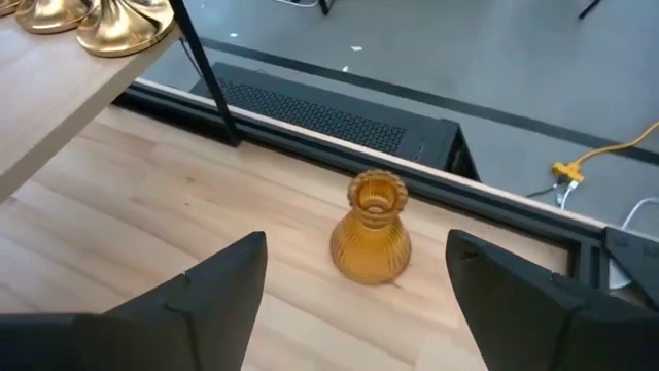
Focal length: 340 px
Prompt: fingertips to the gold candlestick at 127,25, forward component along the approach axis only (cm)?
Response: 14.9 cm

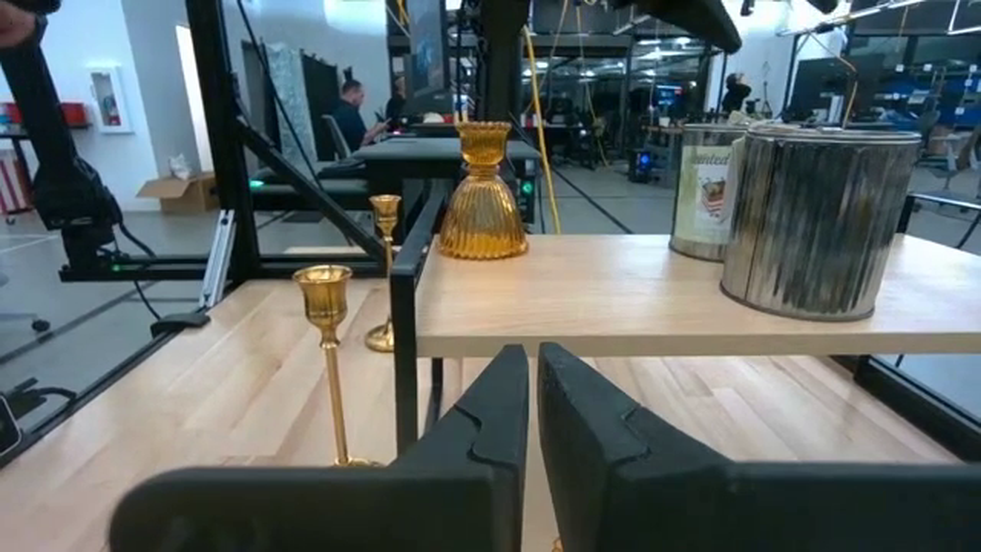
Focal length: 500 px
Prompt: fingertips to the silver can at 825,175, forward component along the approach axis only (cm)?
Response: 13.9 cm

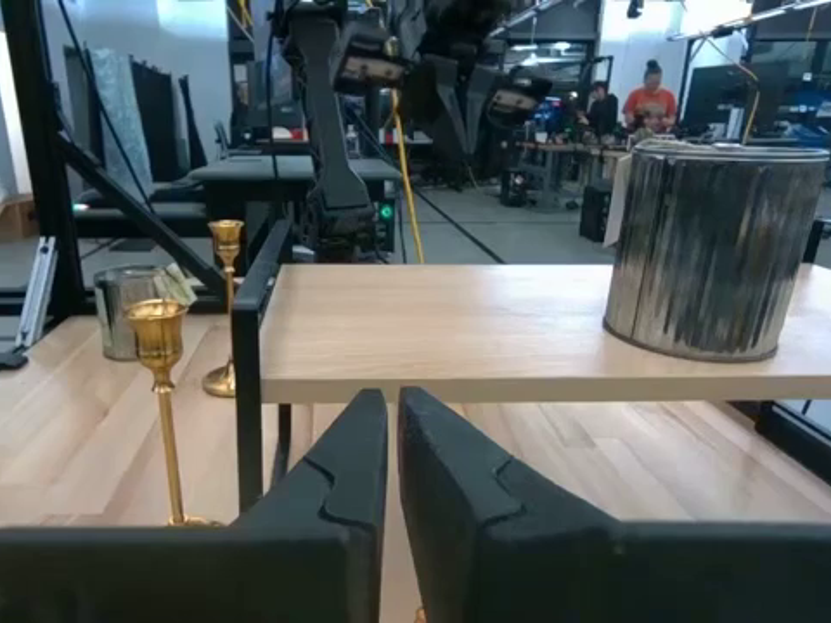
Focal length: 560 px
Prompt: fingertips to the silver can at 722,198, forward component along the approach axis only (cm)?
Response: 13.9 cm

